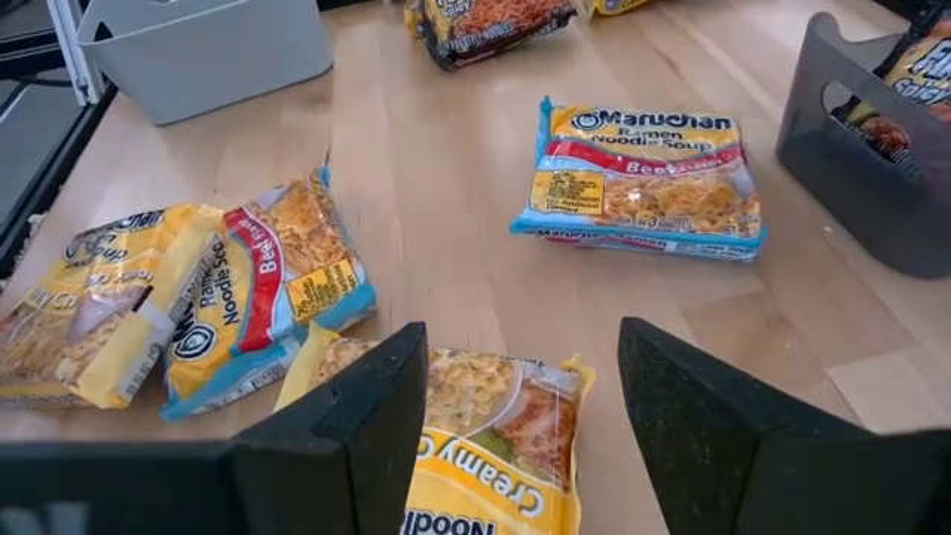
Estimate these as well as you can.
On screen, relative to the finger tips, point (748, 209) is higher.
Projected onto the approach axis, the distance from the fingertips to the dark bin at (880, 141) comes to 145 mm.
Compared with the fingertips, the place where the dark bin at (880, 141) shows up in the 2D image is higher.
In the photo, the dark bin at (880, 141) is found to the right of the gripper.
